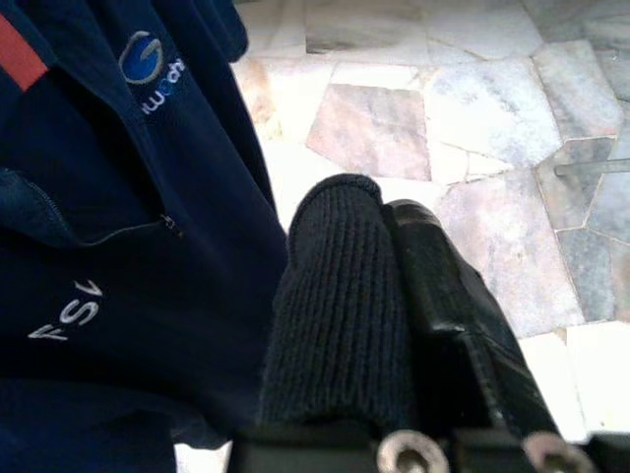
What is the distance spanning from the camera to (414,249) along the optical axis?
0.230ft

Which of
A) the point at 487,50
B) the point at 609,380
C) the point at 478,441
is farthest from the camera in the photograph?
the point at 487,50

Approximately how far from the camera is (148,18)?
0.212m

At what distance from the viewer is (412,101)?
0.991m

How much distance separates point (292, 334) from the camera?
6.1cm

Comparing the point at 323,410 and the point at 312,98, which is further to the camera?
the point at 312,98

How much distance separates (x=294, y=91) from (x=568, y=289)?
0.785 m

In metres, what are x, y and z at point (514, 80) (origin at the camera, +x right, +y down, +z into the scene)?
(0.485, -0.364, 0.969)

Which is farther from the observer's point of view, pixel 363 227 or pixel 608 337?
pixel 608 337

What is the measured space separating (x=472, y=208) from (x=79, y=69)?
0.807 metres

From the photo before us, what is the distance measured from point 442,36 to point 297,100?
42.7 centimetres

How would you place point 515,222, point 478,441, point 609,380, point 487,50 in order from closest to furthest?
point 478,441
point 609,380
point 515,222
point 487,50

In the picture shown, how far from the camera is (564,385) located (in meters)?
0.664

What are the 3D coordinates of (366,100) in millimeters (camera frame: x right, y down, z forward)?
(131, -331, 1016)

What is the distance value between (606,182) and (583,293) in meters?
0.258

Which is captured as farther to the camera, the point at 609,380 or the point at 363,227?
the point at 609,380

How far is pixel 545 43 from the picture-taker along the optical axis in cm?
100.1

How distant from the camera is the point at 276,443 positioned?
56 millimetres

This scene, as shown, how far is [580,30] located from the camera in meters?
1.001

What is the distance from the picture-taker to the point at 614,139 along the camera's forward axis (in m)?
0.861

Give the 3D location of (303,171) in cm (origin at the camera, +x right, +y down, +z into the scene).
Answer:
(-2.8, -13.8, 94.8)

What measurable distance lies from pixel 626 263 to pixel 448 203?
0.340 meters

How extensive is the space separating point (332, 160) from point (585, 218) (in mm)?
544
